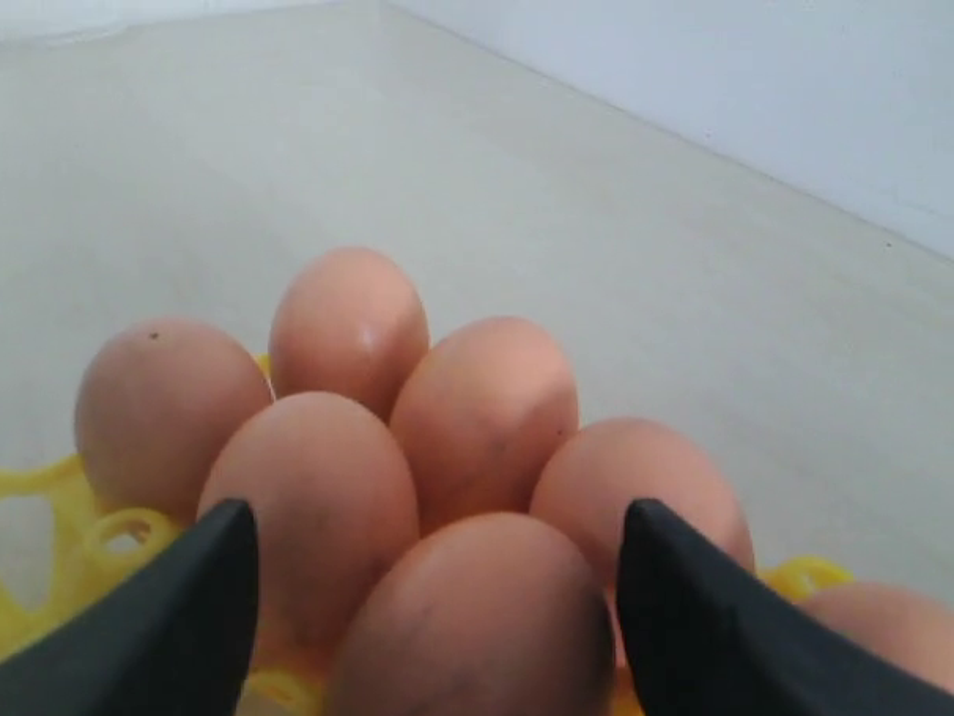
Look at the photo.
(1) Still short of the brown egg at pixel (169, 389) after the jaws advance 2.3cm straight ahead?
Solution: yes
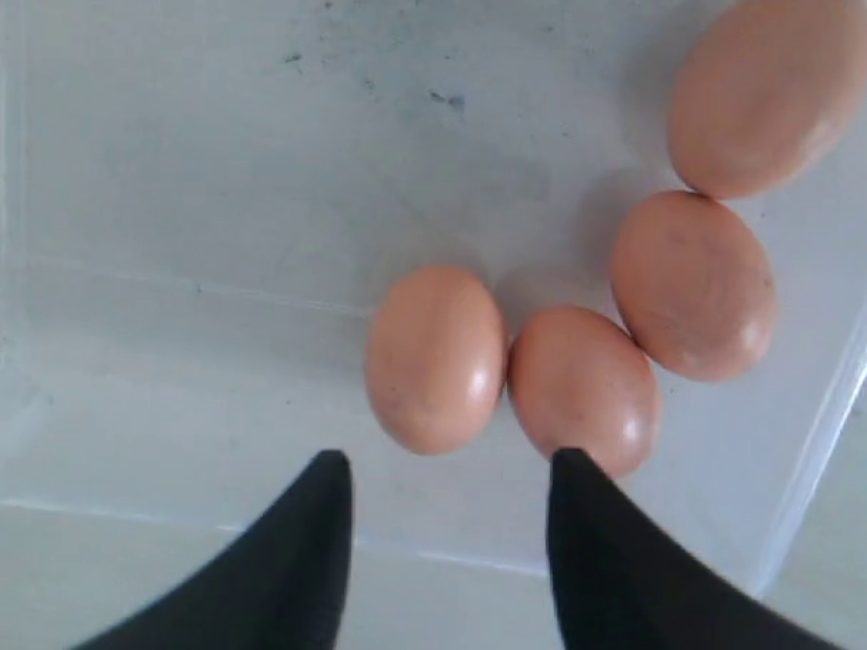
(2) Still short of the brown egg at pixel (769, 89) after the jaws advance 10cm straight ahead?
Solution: no
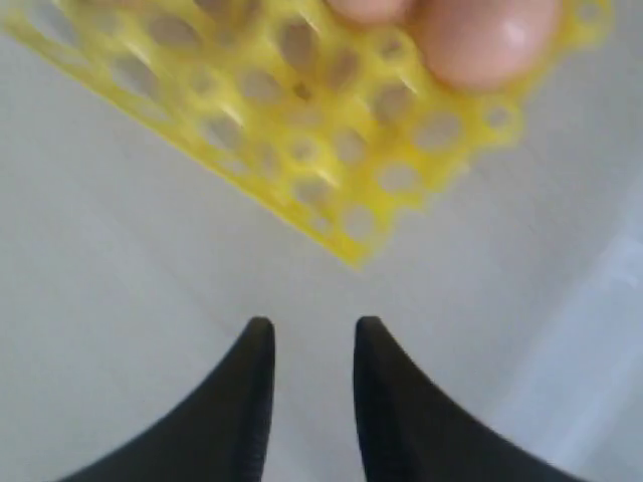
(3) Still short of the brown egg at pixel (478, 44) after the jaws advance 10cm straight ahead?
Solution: no
